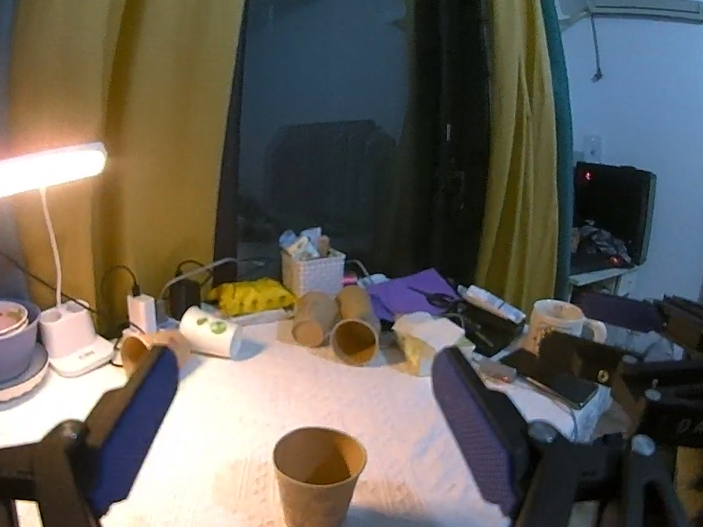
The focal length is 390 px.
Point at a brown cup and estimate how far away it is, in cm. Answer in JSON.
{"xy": [316, 309], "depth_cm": 62.8}
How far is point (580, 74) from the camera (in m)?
1.608
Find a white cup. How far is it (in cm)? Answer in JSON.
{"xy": [211, 334], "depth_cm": 55.0}
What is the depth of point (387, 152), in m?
1.193
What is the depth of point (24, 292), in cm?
47.5
